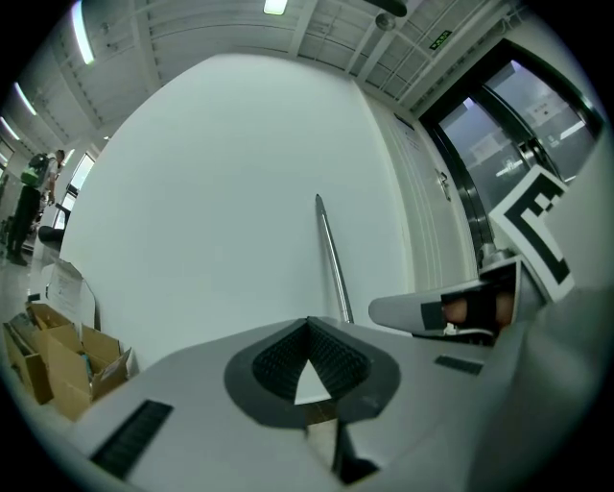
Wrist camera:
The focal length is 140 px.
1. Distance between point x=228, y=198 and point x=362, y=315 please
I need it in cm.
Estimated: 51.4 centimetres.
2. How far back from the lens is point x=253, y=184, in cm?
It's roughly 38.8 centimetres from the lens.
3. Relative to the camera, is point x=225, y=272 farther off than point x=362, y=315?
no
